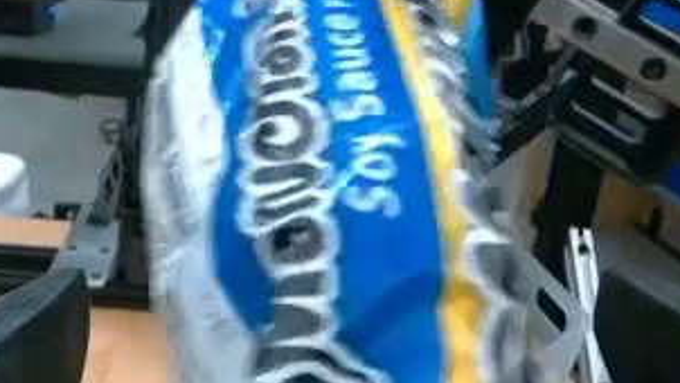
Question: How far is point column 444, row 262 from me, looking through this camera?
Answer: 75 mm.

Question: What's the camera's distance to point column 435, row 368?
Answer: 71 mm.

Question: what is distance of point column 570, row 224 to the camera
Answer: 651 mm.

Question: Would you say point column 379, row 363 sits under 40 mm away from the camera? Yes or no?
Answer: No.

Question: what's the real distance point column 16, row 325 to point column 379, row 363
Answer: 43 mm.

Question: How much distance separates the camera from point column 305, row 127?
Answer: 84 mm.

